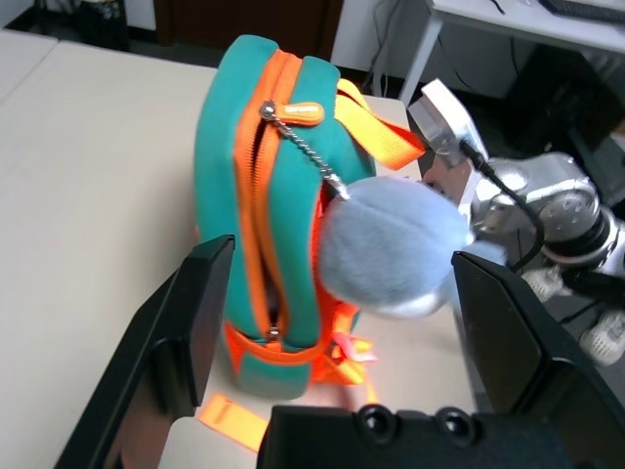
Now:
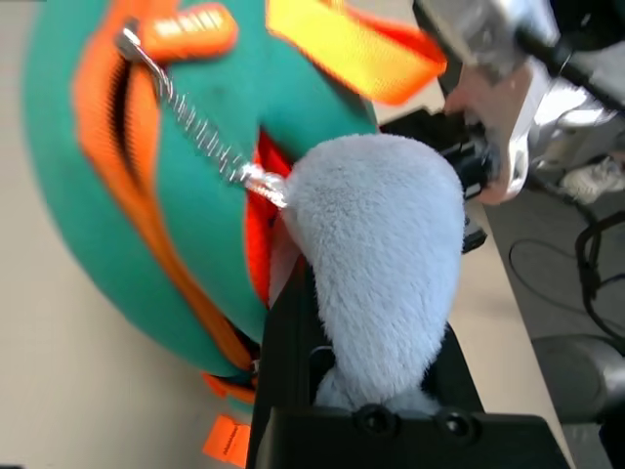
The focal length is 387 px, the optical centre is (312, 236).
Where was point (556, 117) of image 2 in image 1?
[490, 197]
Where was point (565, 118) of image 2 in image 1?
[498, 199]
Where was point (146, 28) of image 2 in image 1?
[278, 107]
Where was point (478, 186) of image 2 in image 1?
hidden
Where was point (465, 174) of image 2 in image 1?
hidden
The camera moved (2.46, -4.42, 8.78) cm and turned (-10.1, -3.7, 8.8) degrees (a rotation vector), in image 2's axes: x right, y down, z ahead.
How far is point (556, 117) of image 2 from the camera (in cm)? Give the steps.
Same point in image 1: (490, 197)
Lens distortion: small
Without the rotation = (490, 197) rotated by (10.1, 3.7, -8.8) degrees = (515, 92)
Shift in x = 515 − 556 = -41 px
Pixels from centre = 515 − 312 = 203 px
Depth = (focal length × move right − pixels from centre × move ahead) ÷ shift = (387 × 2.46 − 203 × 8.78) ÷ (-41) = (952.02 − 1782.34) ÷ (-41) = -830.32 ÷ (-41) = 20.3 cm
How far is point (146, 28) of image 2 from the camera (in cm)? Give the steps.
Same point in image 1: (278, 107)
Lens distortion: small
Without the rotation = (278, 107) rotated by (10.1, 3.7, -8.8) degrees = (275, 32)
Shift in x = 275 − 146 = 129 px
Pixels from centre = 275 − 312 = -37 px
Depth = (focal length × move right − pixels from centre × move ahead) ÷ shift = (387 × 2.46 − (-37) × 8.78) ÷ 129 = (952.02 − (-324.86)) ÷ 129 = 1276.88 ÷ 129 = 9.9 cm
